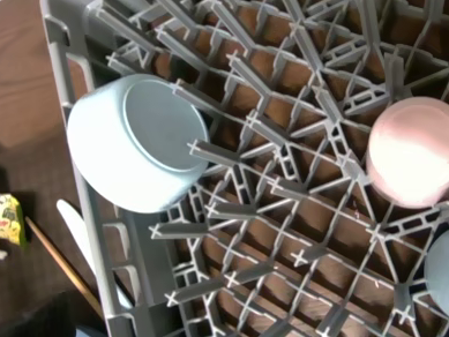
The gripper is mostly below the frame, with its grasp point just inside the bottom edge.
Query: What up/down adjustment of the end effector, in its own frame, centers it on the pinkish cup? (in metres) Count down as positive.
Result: -0.003
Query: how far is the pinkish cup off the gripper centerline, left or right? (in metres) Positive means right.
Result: 0.087
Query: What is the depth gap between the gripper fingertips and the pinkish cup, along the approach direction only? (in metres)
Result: 0.141
